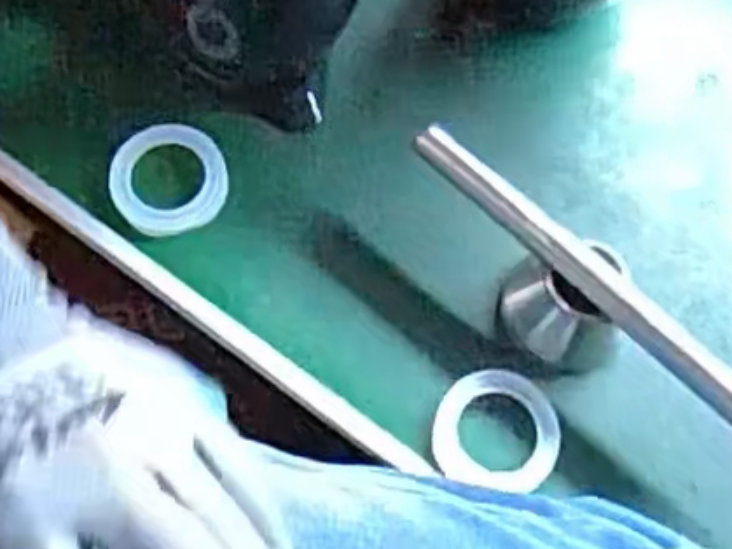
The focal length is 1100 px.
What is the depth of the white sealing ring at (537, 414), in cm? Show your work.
Opposite edges: (429, 432), (562, 432)
Real span ≈ 6.2 cm
Span in the image = 562 - 429 = 133 px
Depth = focal length * real span / span in the image = 1100 * 6.2 / 133 = 51.3 cm
